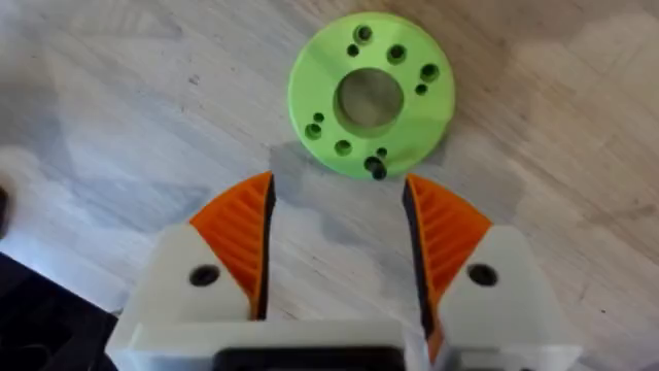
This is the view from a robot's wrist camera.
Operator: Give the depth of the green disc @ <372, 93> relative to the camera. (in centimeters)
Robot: 21.6 centimeters.
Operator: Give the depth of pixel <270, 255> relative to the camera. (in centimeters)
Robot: 27.8 centimeters.
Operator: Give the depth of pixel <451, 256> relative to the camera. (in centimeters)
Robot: 13.4 centimeters.
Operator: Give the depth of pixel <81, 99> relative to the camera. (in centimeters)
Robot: 24.7 centimeters.
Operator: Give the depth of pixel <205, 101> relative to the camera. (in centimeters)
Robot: 23.4 centimeters.
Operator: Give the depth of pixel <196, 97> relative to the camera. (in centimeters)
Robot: 23.4 centimeters.
